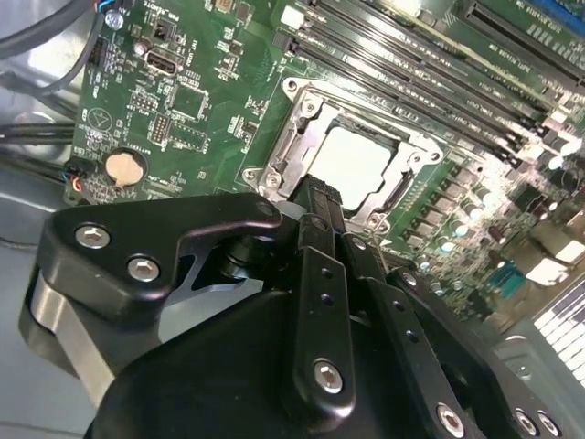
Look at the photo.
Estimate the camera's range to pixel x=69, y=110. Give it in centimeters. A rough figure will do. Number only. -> 20
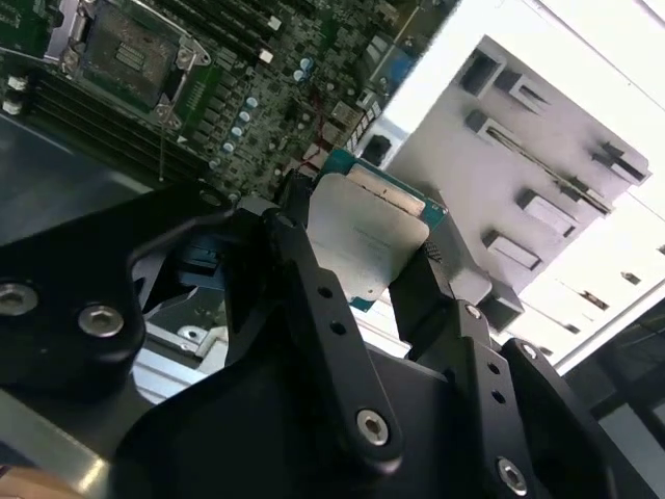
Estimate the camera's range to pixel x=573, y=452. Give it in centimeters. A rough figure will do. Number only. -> 9
